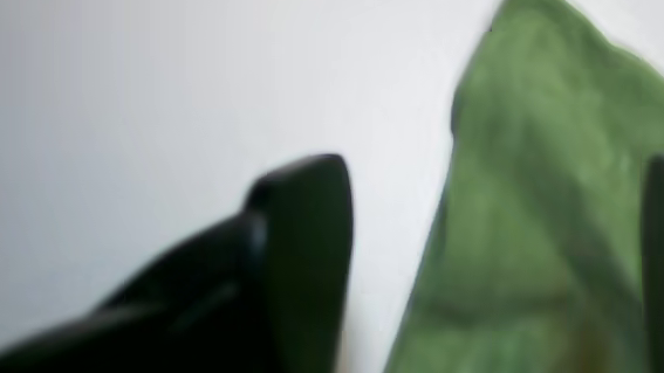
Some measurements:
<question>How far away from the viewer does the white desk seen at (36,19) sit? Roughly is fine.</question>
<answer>0.24 meters</answer>
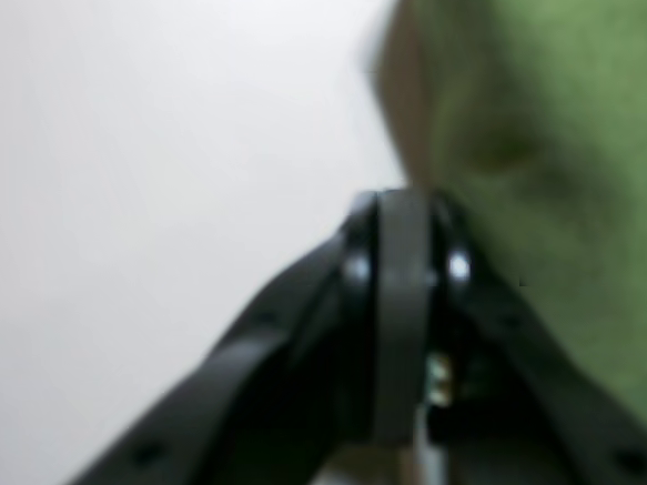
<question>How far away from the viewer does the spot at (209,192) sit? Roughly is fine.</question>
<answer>0.13 meters</answer>
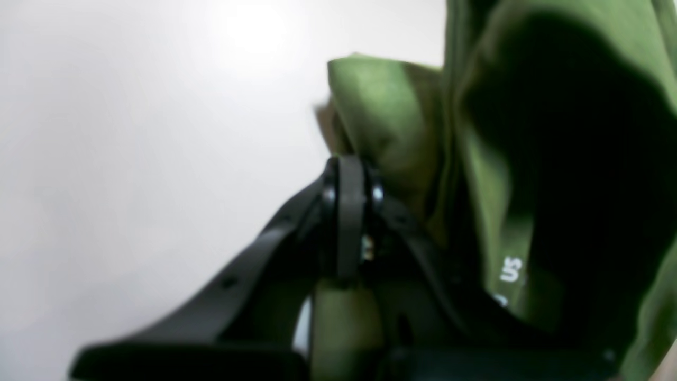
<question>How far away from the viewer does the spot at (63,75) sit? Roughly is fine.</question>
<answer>0.10 meters</answer>
